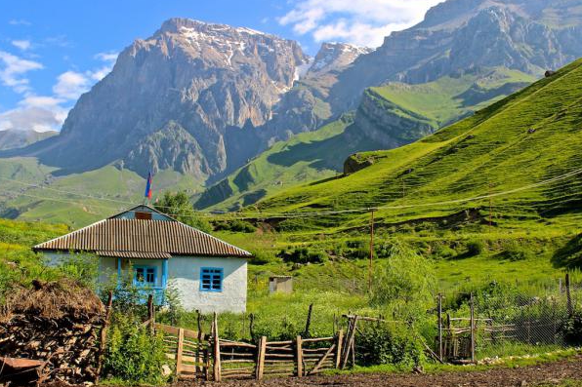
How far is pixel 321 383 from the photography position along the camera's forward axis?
73.3 feet

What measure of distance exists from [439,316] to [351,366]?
4.63 m

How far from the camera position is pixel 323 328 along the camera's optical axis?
3040 centimetres

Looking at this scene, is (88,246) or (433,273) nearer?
(433,273)

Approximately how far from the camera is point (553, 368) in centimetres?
2436

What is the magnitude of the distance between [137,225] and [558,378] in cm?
3450

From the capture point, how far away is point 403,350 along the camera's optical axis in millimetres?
26355

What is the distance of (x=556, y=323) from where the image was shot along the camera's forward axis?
30.6 m

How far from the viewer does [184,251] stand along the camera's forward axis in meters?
44.6

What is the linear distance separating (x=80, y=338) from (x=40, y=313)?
1572mm

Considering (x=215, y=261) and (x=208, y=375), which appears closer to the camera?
(x=208, y=375)

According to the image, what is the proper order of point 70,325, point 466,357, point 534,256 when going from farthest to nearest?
point 534,256, point 466,357, point 70,325

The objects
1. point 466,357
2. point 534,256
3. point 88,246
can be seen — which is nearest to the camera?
point 466,357

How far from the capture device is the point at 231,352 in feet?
78.4

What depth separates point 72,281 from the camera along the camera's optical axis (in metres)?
21.8

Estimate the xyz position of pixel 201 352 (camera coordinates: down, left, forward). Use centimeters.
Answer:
(643, 360, 2403)

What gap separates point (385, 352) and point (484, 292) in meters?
14.7

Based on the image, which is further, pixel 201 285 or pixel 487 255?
pixel 487 255

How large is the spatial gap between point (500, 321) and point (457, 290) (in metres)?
11.8

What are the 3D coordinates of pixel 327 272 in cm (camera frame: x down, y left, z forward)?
(1001, -464, 7495)

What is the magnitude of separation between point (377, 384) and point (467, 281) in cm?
3781

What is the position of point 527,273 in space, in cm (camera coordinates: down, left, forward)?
(841, -2485, 6189)

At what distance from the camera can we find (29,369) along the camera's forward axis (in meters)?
18.6
